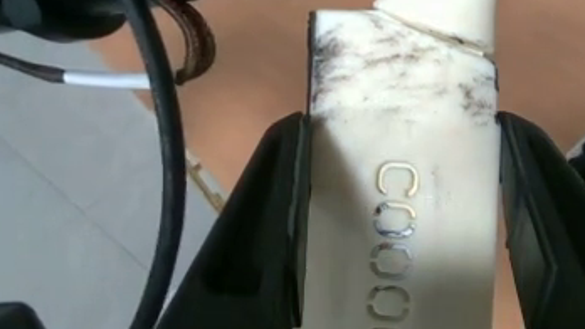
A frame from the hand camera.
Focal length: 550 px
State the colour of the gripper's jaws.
Black
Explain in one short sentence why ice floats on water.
Ice floats because it is less dense than liquid water.
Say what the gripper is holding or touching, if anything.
A scuffed off-white object with shiny lettering
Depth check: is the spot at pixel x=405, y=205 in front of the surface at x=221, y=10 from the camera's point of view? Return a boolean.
True
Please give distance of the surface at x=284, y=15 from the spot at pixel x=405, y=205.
Around 64.7 cm
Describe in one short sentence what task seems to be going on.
The gripper seems to be grasping or moving a worn object above a surface.
